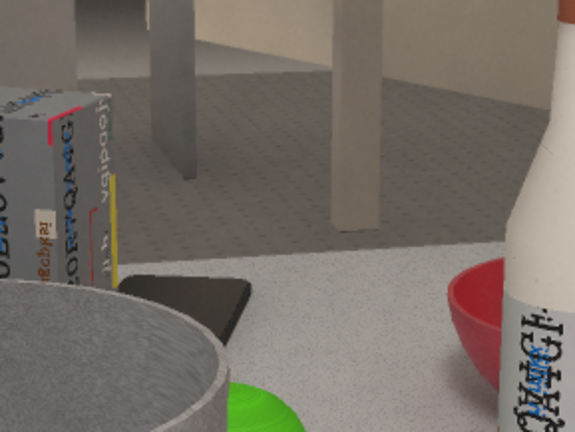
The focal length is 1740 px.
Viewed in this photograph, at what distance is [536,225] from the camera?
616 millimetres

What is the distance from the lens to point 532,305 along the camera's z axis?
2.036 ft

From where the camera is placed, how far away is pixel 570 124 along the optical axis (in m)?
0.613

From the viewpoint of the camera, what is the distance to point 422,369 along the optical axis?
898 millimetres

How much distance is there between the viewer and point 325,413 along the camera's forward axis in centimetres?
83.6

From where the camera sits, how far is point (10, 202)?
0.748 m

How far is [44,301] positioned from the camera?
64.7 centimetres
